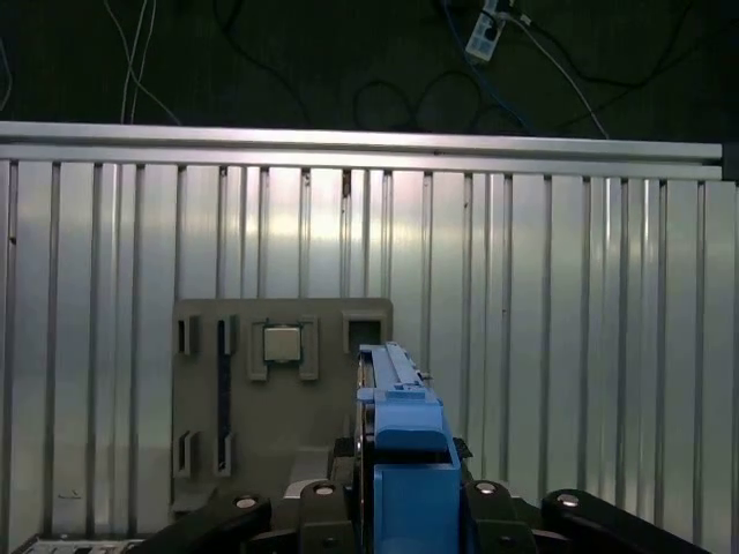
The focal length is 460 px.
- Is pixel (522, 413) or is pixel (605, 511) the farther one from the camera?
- Pixel (522, 413)
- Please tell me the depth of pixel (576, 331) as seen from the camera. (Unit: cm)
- Roughly 45.5 cm
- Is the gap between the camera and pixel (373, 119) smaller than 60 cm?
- No
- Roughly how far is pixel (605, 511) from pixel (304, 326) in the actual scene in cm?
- Roughly 34.6 cm
